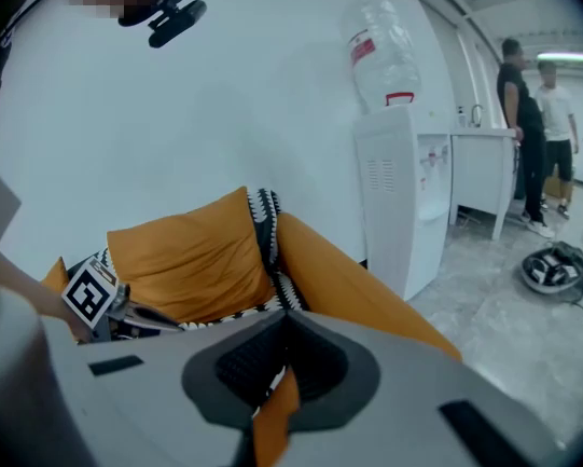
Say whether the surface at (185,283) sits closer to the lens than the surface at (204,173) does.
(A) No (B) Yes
(B) Yes
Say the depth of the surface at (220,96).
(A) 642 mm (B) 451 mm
(B) 451 mm
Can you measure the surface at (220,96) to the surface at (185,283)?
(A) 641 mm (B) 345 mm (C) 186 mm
(A) 641 mm
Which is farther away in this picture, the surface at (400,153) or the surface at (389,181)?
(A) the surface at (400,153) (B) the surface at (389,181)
(B) the surface at (389,181)
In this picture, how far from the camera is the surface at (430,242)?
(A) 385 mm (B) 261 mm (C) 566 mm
(C) 566 mm
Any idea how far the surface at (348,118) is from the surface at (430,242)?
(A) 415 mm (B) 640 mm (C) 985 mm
(B) 640 mm
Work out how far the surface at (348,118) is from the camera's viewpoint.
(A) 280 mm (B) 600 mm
(B) 600 mm
